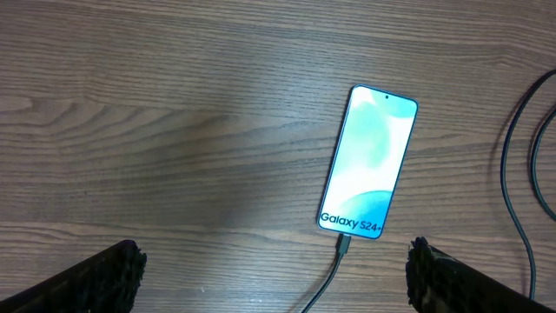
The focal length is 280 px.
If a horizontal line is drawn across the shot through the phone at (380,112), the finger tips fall below it.
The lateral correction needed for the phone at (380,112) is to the right.
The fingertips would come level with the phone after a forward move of 218 millimeters.
